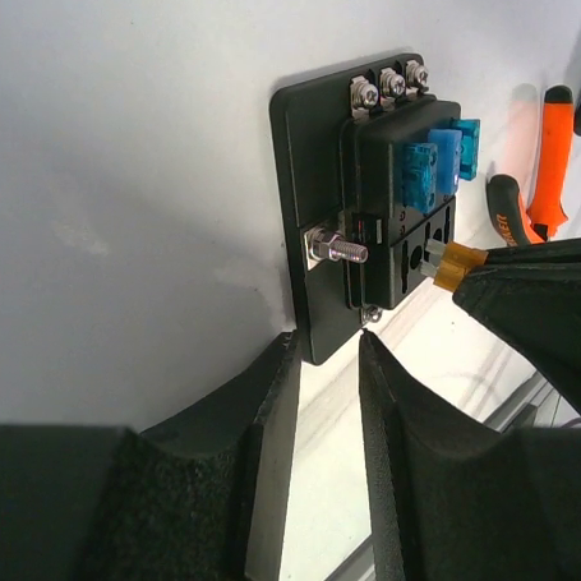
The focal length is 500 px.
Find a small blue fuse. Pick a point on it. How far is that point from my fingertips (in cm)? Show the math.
Where the fingertips would meet: at (307, 337), depth ≈ 15.0 cm
Small blue fuse: at (469, 160), depth ≈ 16.0 cm
Ahead = object depth − fingertip depth = 16.0 − 15.0 = 1.0 cm
Right of the fingertips ≈ 5.1 cm
Down from the fingertips ≈ -5.5 cm
Total distance = √(ahead² + right² + down²) = √(1.0² + 5.1² + (-5.5)²) = 7.6 cm
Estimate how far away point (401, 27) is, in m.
0.159
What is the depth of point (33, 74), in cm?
8.0
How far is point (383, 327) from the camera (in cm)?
20.5
